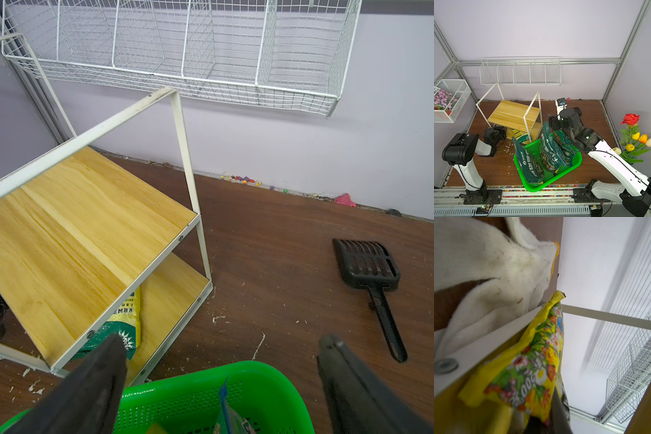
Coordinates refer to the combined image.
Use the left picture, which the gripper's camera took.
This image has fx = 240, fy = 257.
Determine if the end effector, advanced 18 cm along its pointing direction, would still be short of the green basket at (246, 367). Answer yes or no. no
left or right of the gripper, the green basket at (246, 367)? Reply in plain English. To bring the tool in line with the green basket at (246, 367), nudge it right.
